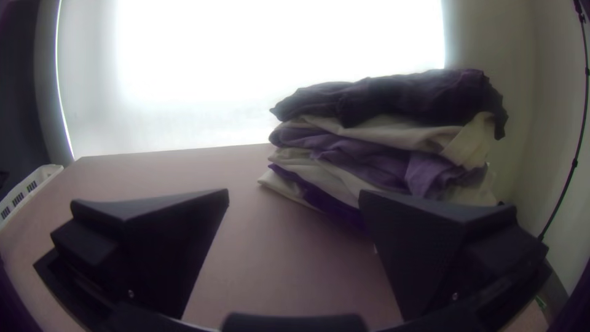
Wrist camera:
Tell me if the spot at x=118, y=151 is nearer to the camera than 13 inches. No.
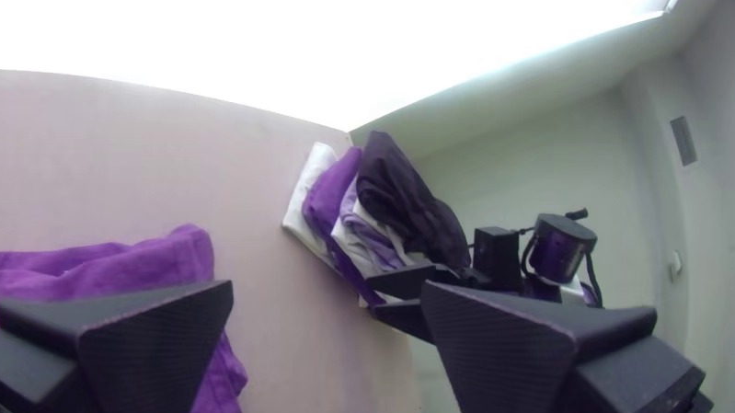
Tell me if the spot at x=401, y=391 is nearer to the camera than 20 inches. No.
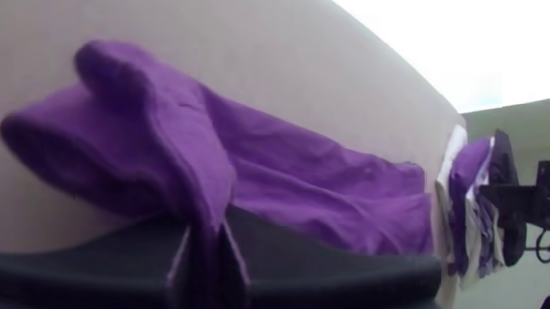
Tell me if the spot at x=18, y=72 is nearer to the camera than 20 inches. Yes.
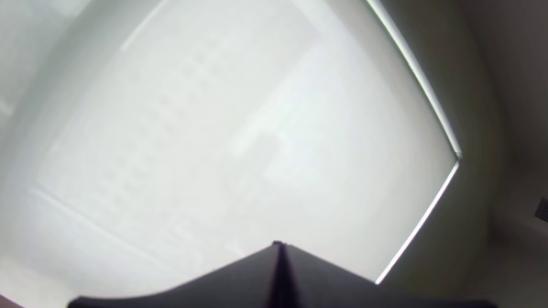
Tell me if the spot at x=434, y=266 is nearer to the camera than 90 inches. Yes.
